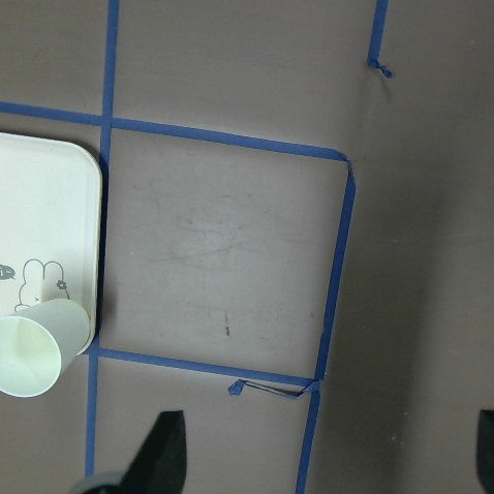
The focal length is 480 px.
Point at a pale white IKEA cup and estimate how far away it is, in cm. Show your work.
Location: (26, 348)
Opposite edges: (22, 312), (50, 386)
Apparent size = √((50 - 22)² + (386 - 312)²) = 79 px
Real size ≈ 7.4 cm
Distance from the camera = focal length · real size / apparent size = 480 · 7.4 / 79 = 45.0 cm
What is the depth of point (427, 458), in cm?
52.3
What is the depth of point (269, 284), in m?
0.486
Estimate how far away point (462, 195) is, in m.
0.459
